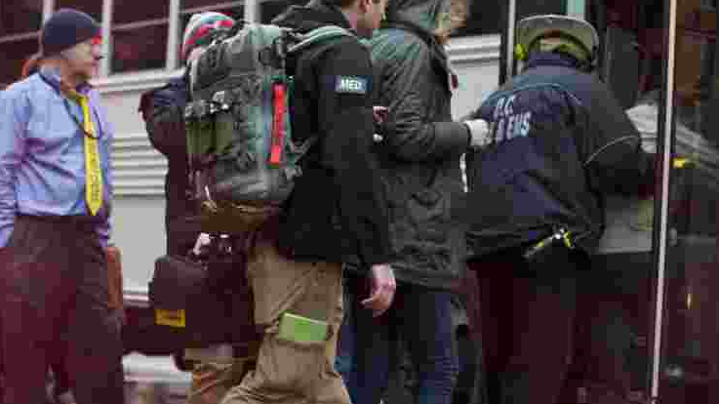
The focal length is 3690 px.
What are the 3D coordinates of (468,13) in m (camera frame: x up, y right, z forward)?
(0.77, 0.45, 15.17)

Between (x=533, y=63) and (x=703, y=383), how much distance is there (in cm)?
131

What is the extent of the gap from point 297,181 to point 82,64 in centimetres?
407

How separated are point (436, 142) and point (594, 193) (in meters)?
0.75

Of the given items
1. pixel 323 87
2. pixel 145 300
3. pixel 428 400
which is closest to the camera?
pixel 323 87

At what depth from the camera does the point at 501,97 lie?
42.5 ft

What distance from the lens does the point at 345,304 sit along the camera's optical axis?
1243 cm

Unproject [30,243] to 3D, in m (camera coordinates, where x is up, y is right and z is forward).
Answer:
(-0.16, -1.25, 14.03)

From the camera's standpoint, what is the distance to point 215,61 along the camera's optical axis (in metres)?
10.6

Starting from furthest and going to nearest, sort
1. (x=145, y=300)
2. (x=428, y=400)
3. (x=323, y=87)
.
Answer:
1. (x=145, y=300)
2. (x=428, y=400)
3. (x=323, y=87)

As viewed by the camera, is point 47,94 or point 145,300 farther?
point 145,300

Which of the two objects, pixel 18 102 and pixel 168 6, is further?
pixel 168 6

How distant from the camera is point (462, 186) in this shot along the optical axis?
12.7 m

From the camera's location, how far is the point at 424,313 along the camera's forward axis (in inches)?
487

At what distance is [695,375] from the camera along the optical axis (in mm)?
13217

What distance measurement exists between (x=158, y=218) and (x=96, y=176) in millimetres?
5768

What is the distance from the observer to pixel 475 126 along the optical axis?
40.7ft

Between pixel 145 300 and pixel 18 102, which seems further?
pixel 145 300

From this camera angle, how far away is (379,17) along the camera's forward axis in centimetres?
1160

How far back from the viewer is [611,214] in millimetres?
12930

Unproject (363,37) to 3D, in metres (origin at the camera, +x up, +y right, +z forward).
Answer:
(0.53, 0.01, 11.89)

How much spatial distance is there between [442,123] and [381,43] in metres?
0.42

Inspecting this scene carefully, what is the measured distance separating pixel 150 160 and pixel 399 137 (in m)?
8.32
